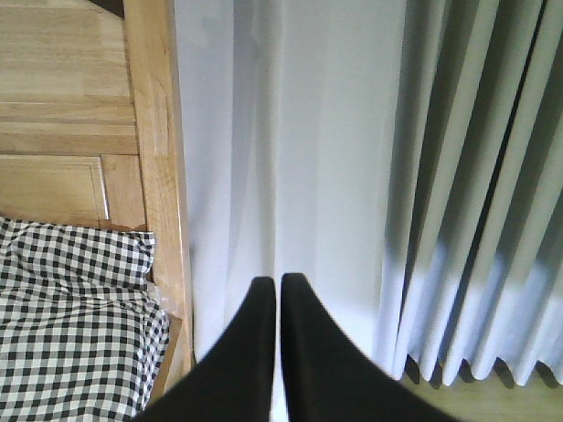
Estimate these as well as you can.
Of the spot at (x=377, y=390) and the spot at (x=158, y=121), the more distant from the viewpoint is the spot at (x=158, y=121).
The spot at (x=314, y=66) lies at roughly 79 centimeters from the camera.
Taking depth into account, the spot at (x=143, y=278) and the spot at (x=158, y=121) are 28 centimeters apart.
